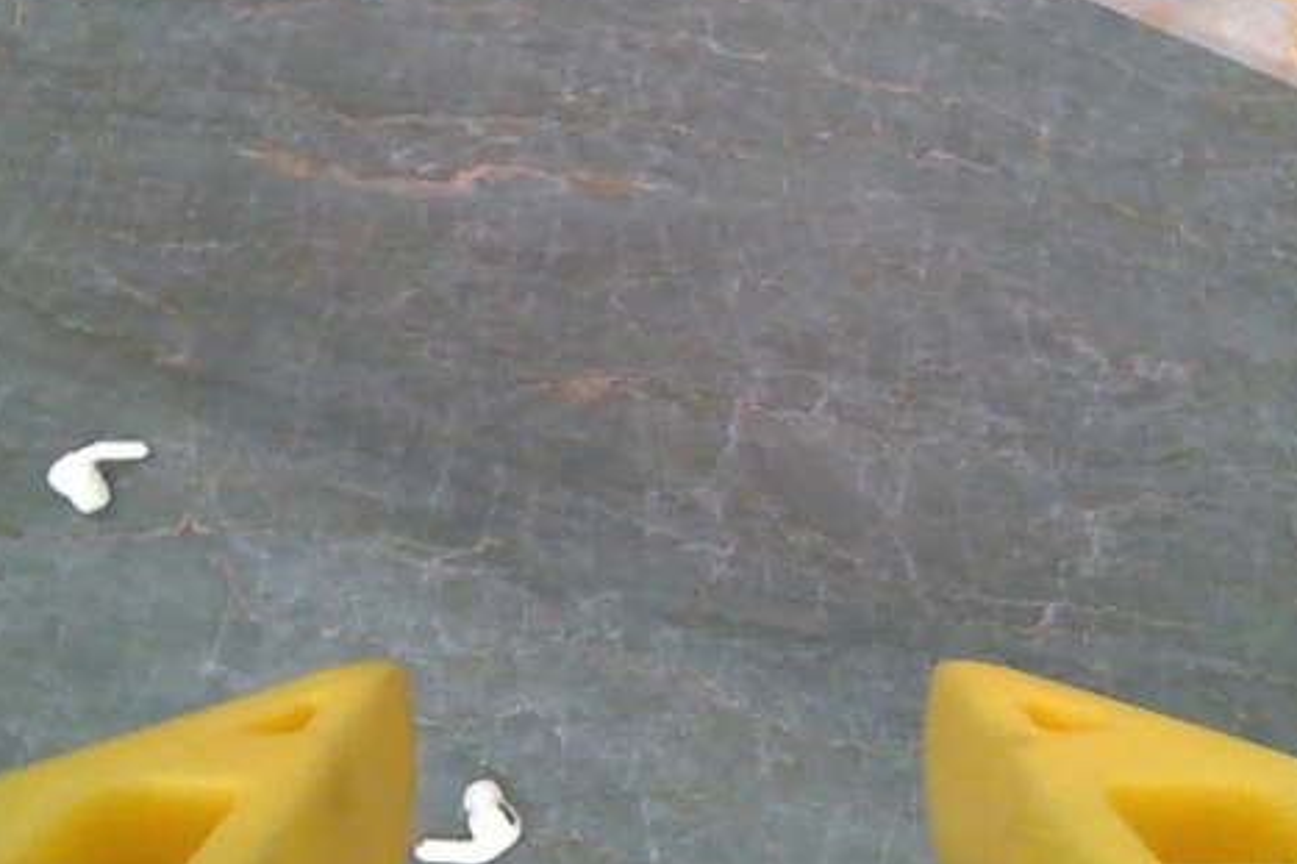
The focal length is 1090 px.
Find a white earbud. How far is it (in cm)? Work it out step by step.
Location: (492, 820)
Opposite edges: (443, 863), (506, 800)
Size in pixels = sqrt((506 - 443)**2 + (863 - 800)**2) = 89 px
Physical size ~ 2.7 cm
Distance = focal length * physical size / size in pixels = 1090 * 2.7 / 89 = 33.1 cm
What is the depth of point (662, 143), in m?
0.500
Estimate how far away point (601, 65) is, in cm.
52.1
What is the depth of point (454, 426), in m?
0.416
